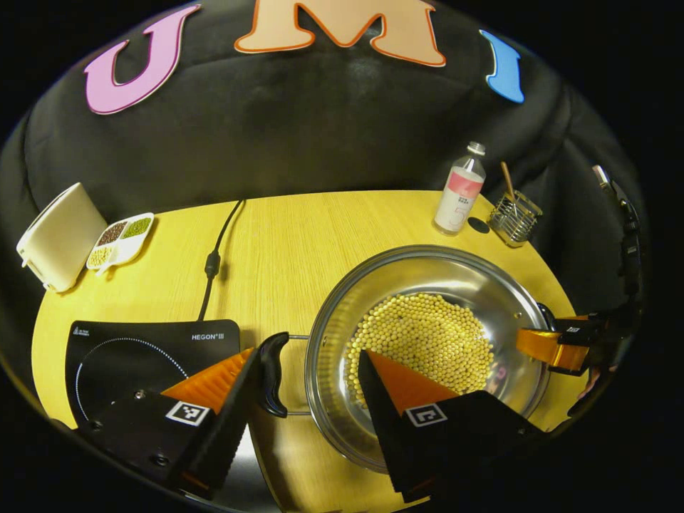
**What is the direct line distance between point <247, 155> and point <358, 262>, in millimetres? Just the number.**
295

**How far away from the viewer does point <247, 155> sit, in millimetres? Just the number.**
356

**Between point <429, 261> and point <185, 376>, which is further from where the shot was taken?**
point <429, 261>

